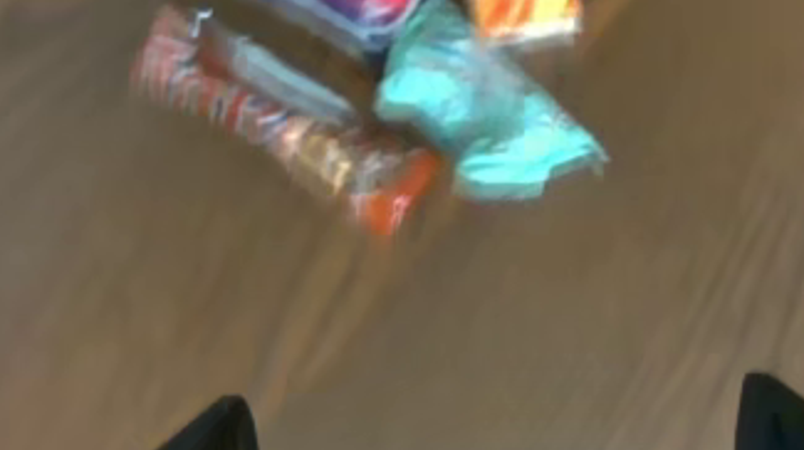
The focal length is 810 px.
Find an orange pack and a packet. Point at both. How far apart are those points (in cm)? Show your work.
Orange pack: at (525, 6), depth ≈ 41.7 cm
Packet: at (461, 92), depth ≈ 39.4 cm
Gap across the image ≈ 5.7 cm
Depth gap = 41.7 - 39.4 = 2.3 cm
Straight-line distance = sqrt(gap across the image^2 + depth gap^2) = sqrt(5.7^2 + 2.3^2) = 6.1 cm
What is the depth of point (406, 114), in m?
0.431
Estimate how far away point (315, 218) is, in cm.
42.2
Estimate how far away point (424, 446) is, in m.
0.387
